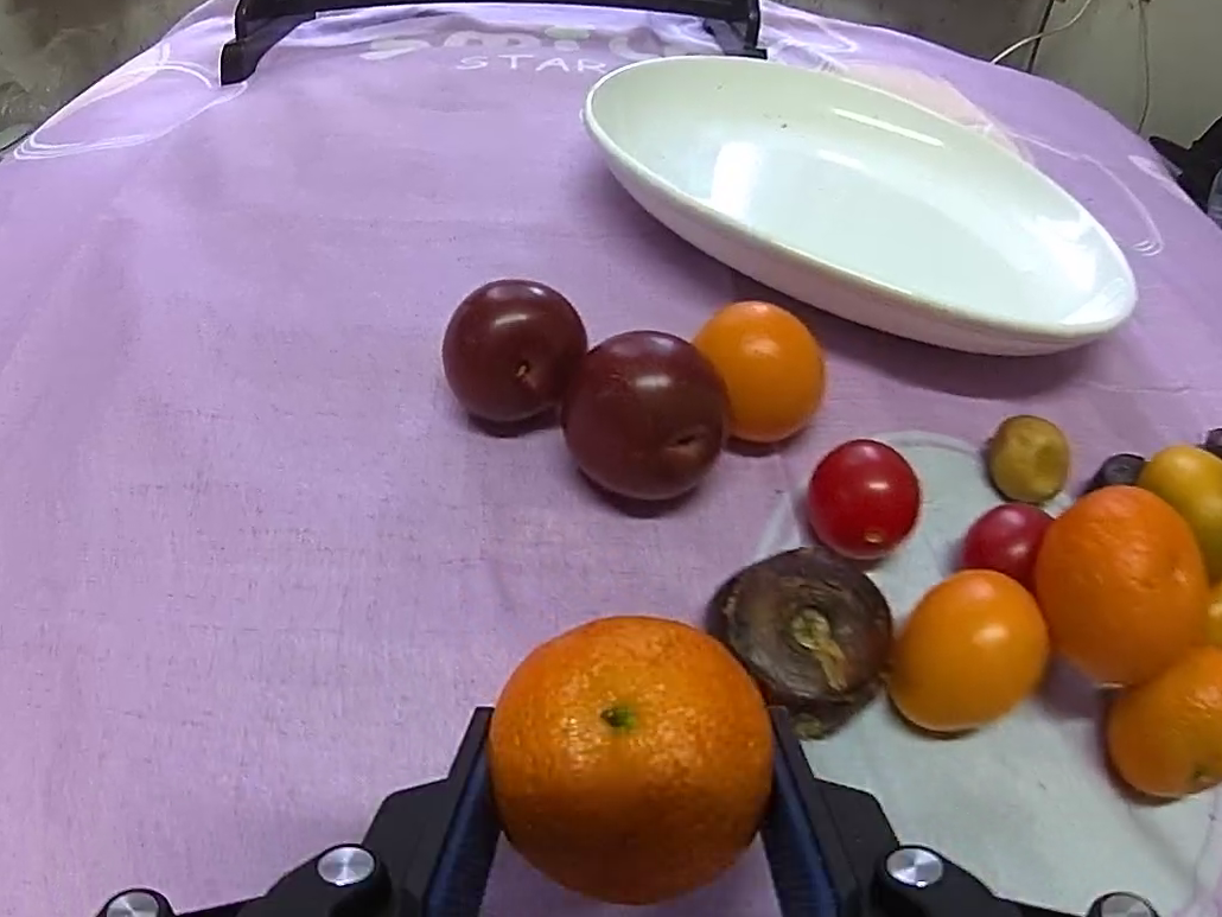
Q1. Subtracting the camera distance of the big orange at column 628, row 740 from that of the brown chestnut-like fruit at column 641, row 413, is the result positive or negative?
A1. positive

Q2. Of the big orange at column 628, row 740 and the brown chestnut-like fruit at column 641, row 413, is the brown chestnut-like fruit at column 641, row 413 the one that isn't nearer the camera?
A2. yes

